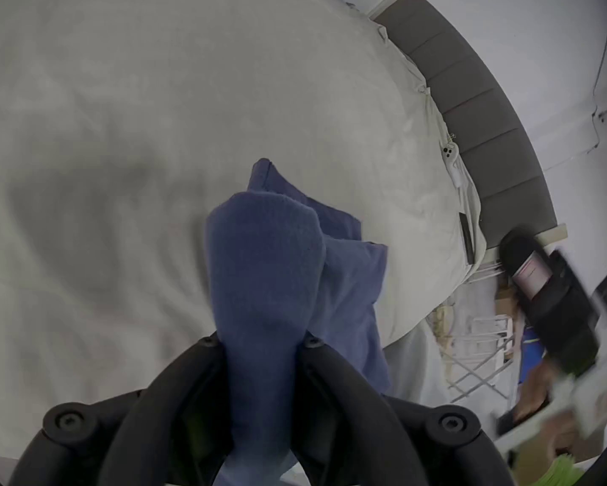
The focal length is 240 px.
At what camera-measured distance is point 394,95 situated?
50.0cm

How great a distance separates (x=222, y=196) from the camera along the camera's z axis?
0.189 m

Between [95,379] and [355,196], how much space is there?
1.084 ft

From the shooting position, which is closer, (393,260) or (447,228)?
(393,260)

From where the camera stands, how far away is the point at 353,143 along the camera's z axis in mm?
332

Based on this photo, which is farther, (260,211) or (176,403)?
(260,211)

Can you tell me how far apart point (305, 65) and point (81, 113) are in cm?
31.7

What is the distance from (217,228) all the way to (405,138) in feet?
1.661

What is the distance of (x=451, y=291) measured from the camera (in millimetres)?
520

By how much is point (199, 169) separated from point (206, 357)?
0.154 m

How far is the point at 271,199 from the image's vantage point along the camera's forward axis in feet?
0.290

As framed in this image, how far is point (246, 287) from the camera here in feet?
0.288

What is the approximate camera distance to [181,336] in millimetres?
152

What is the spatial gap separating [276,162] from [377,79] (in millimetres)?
433

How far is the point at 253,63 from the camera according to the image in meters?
0.240

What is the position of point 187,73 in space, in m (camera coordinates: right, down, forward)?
(-0.112, -0.171, 0.180)

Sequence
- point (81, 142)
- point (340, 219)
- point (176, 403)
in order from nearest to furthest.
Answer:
point (176, 403), point (81, 142), point (340, 219)

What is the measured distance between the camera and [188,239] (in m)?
0.166

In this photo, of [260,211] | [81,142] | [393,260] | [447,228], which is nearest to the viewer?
[260,211]

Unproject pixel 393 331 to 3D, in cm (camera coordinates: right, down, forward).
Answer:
(13.7, 13.2, 33.5)

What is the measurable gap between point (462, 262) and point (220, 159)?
64.1cm

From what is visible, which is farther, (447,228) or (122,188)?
(447,228)

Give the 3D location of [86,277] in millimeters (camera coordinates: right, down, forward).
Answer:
(-141, 27, 113)
